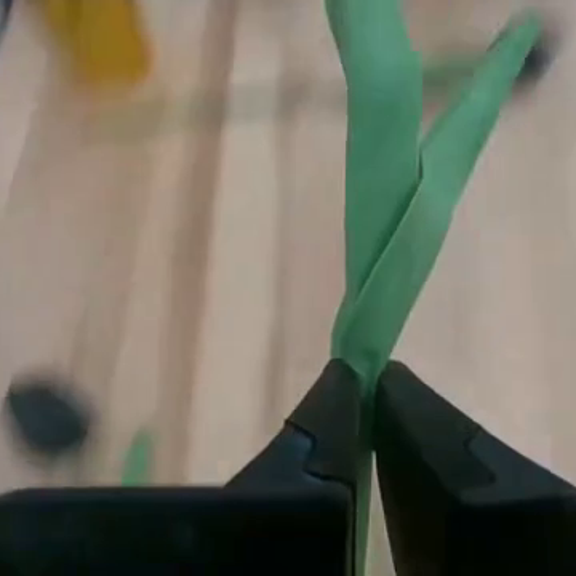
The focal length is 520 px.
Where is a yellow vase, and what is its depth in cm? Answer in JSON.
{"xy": [93, 24], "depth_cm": 33.1}
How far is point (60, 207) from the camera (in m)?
0.337
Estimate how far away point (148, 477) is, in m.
0.269
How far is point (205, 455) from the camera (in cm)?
27.3
